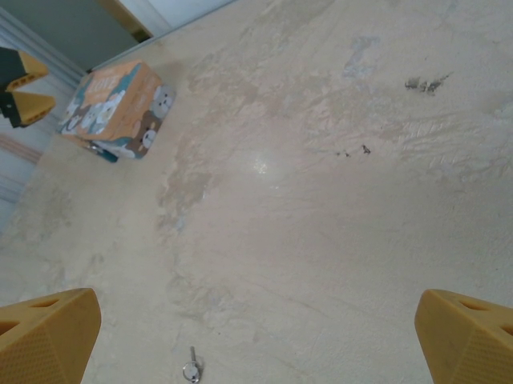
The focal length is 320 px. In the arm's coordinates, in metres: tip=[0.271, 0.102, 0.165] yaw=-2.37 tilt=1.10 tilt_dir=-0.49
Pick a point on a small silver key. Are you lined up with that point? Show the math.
Small silver key: pixel (191, 371)
Spot straight below the gripper: (378, 347)
Error right in the image: about -0.161 m
Error up in the image: about -0.014 m
Image right, in the arm's axes = (cos(yaw), sin(yaw)) = (cos(-2.37), sin(-2.37)) = (-0.717, -0.697)
Image up, in the arm's axes = (-sin(yaw), cos(yaw)) = (0.697, -0.717)
Move = error right * image right + error up * image up = -0.161 * (-0.717, -0.697) + (-0.014) * (0.697, -0.717) = (0.106, 0.122) m
New position = tip + move = (0.271, 0.102) + (0.106, 0.122) = (0.377, 0.224) m
Distance to move = sqrt(0.106^2 + 0.122^2) = 0.162 m
Lined up (within 0.02 m)? 0.162 >= 0.02, so no
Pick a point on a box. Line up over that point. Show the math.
Box: pixel (118, 108)
Spot straight below the gripper: (378, 347)
Error right in the image: about -0.270 m
Error up in the image: about 0.295 m
Image right, in the arm's axes = (cos(yaw), sin(yaw)) = (cos(-2.37), sin(-2.37)) = (-0.717, -0.697)
Image up, in the arm's axes = (-sin(yaw), cos(yaw)) = (0.697, -0.717)
Move = error right * image right + error up * image up = -0.270 * (-0.717, -0.697) + 0.295 * (0.697, -0.717) = (0.399, -0.023) m
New position = tip + move = (0.271, 0.102) + (0.399, -0.023) = (0.670, 0.079) m
Distance to move = sqrt(0.399^2 + (-0.023)^2) = 0.400 m
Lined up already (within 0.02 m)? 0.400 >= 0.02, so no
